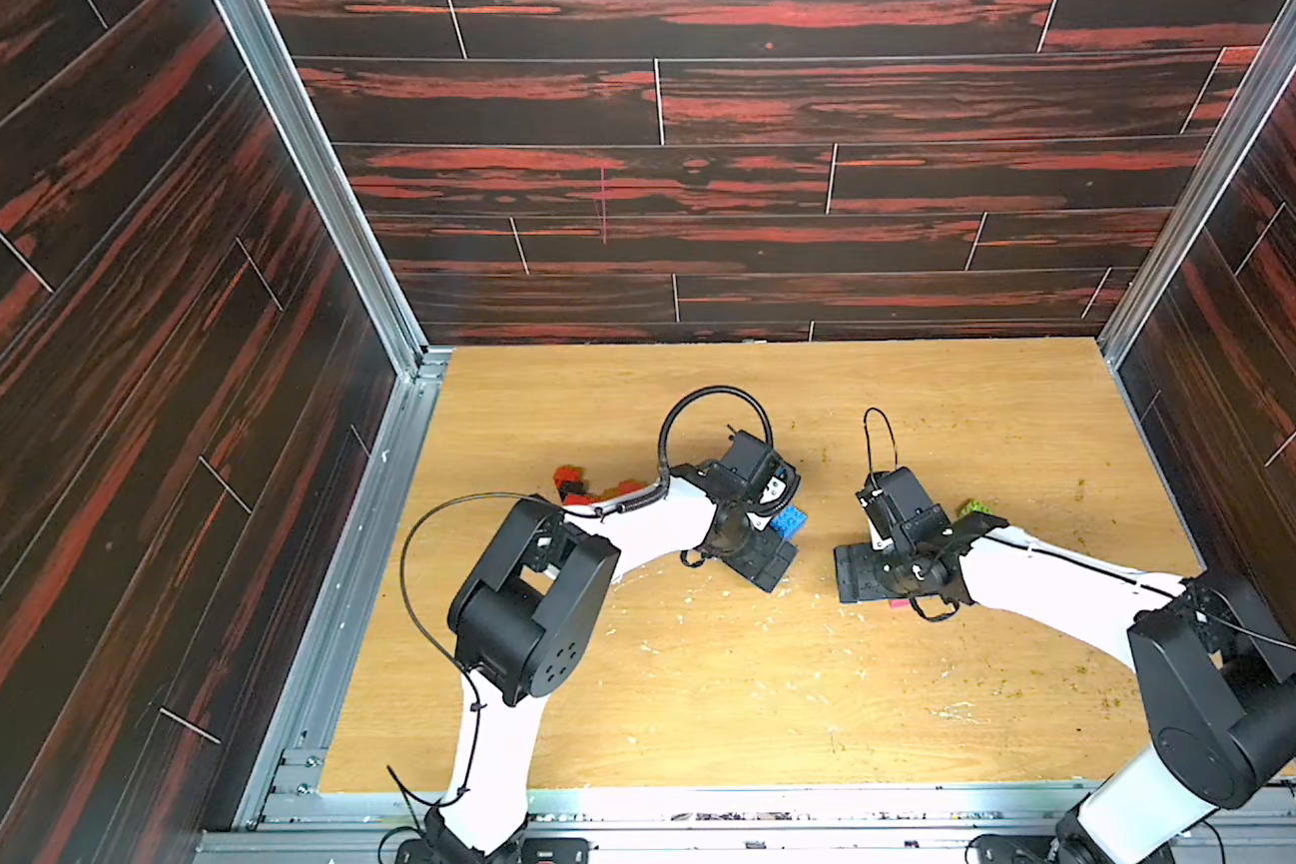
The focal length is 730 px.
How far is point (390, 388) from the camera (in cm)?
123.8
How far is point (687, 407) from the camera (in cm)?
89.5
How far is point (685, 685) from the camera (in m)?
0.886
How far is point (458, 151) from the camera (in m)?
0.954
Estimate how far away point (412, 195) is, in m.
1.020
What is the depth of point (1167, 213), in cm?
105.0
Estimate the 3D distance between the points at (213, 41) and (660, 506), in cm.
72.3
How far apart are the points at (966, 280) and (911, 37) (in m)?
0.401
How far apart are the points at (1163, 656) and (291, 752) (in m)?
0.910
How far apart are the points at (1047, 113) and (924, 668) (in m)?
0.711
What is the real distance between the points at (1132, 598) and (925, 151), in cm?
65.9
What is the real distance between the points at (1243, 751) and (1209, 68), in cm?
81.5
